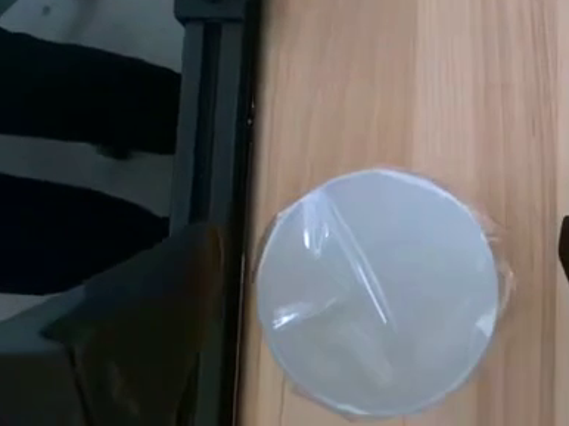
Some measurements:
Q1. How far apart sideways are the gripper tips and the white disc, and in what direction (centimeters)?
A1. left: 0.6 cm

